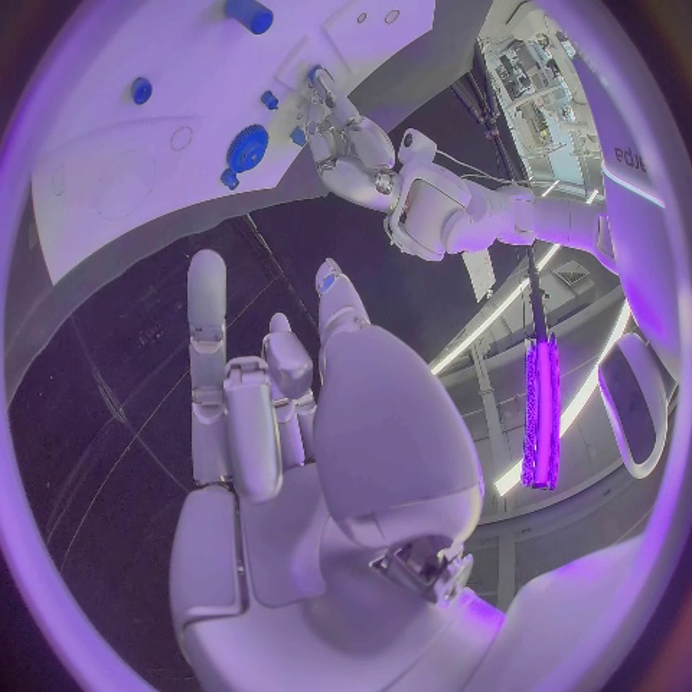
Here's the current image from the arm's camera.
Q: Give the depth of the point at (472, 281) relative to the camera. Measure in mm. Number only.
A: 1050
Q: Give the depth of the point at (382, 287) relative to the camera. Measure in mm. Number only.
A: 1072
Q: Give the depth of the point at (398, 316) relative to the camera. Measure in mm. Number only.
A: 1138
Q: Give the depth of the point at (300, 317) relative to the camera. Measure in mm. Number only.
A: 1079
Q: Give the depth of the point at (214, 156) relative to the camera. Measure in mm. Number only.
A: 163
